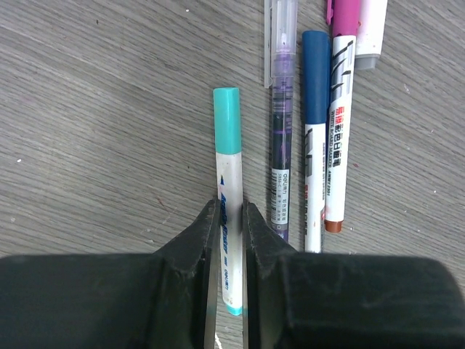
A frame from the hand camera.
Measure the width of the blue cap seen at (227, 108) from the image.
1 cm.
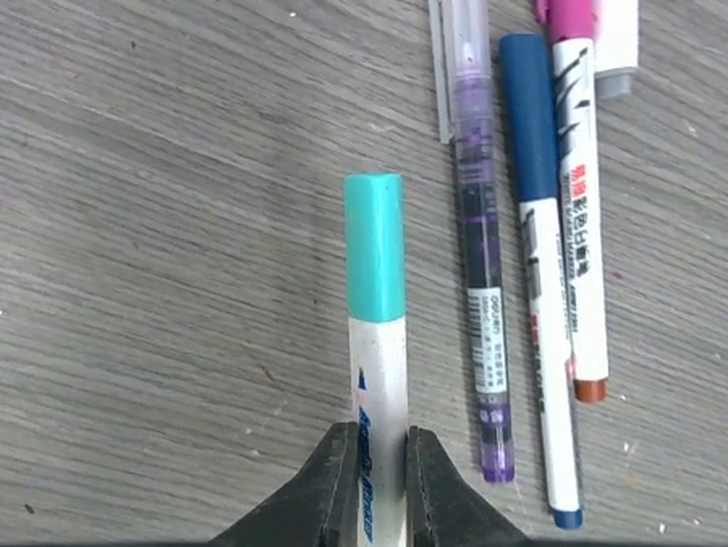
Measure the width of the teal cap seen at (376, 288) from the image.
1 cm.
